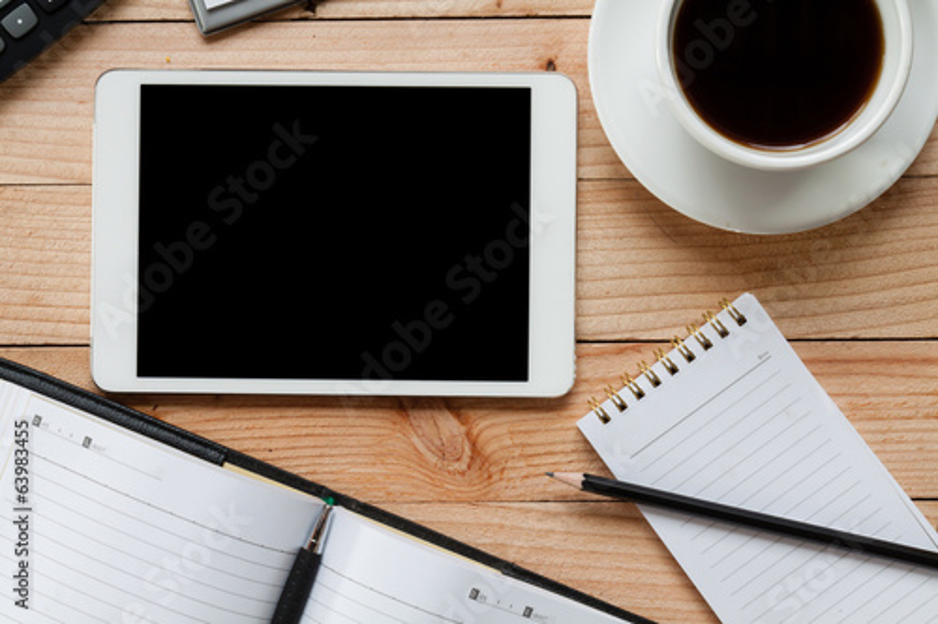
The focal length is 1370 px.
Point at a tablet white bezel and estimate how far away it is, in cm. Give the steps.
Pixel: (543, 235)
Opposite edges: (92, 238), (573, 231)
Apparent span = √((573 − 92)² + (238 − 231)²) = 481 px
Actual span ≈ 20.0 cm
Depth = focal length × actual span / apparent span = 1370 × 20.0 / 481 = 57.0 cm
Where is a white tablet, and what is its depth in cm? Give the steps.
Pixel: (332, 233)
Opposite edges: (96, 229), (573, 237)
Apparent span = √((573 − 96)² + (237 − 229)²) = 477 px
Actual span ≈ 19.7 cm
Depth = focal length × actual span / apparent span = 1370 × 19.7 / 477 = 56.6 cm
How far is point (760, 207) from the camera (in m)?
0.544
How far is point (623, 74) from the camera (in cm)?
54.6
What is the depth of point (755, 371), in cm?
57.2
